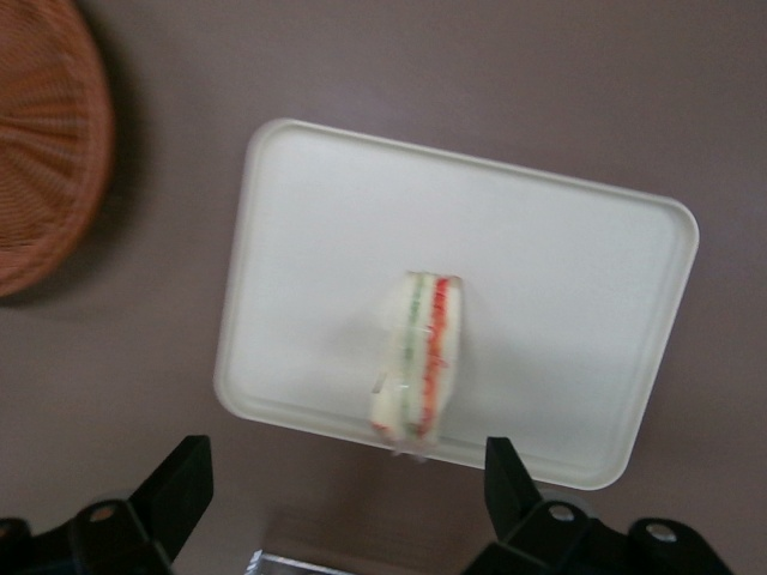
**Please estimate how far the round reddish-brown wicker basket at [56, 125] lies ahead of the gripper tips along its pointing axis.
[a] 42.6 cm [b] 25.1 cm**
[b] 25.1 cm

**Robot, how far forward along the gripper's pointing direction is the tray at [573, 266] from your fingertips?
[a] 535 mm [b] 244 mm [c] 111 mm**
[b] 244 mm

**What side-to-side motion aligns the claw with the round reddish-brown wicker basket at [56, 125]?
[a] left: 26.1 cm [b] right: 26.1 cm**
[a] left: 26.1 cm

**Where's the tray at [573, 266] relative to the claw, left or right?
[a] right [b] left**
[a] right

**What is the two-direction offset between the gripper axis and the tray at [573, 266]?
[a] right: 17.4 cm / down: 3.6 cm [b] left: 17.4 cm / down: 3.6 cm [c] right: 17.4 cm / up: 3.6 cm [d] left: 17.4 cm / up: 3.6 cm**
[c] right: 17.4 cm / up: 3.6 cm

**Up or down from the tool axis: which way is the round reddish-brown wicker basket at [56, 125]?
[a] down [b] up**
[b] up

